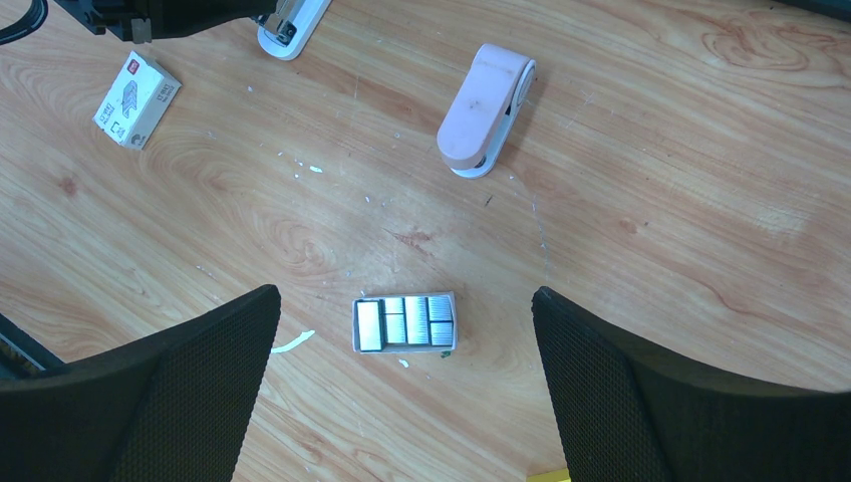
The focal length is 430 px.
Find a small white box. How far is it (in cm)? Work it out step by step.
Position in the image: (143, 90)
Edge pixels: (112, 138), (158, 65)
Span in pixels = sqrt((158 - 112)**2 + (138 - 65)**2) = 86 px
Actual span ~ 5.7 cm
Distance = focal length * actual span / span in pixels = 430 * 5.7 / 86 = 28.5 cm
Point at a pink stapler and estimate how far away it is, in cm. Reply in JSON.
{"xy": [477, 125], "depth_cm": 19.7}
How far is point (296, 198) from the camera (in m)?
0.263
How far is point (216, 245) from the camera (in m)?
0.278
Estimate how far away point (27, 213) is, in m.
0.320
